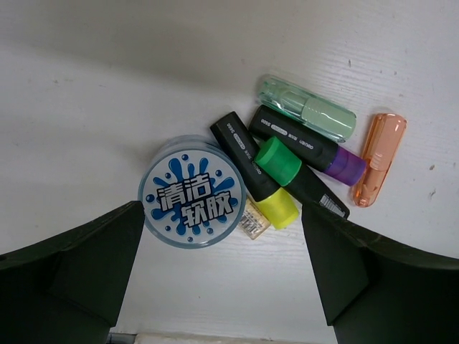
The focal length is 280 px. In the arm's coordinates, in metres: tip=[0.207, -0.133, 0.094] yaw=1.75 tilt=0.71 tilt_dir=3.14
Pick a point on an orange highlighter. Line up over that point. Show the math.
Orange highlighter: at (388, 128)
Where the gripper would land: (216, 197)
Gap right in the image ≈ 0.151 m
Gap up in the image ≈ 0.039 m
Image right, in the arm's axes = (cos(yaw), sin(yaw)) = (cos(1.75), sin(1.75)) = (-0.178, 0.984)
Image up, in the arm's axes = (-sin(yaw), cos(yaw)) = (-0.984, -0.178)
Move = gap right * image right + gap up * image up = 0.151 * (-0.178, 0.984) + 0.039 * (-0.984, -0.178) = (-0.065, 0.142) m
New position = tip + move = (0.207, -0.133) + (-0.065, 0.142) = (0.142, 0.009) m
Length of the move = sqrt((-0.065)^2 + 0.142^2) = 0.156 m
Already lined up (within 0.02 m)? 0.156 >= 0.02, so no
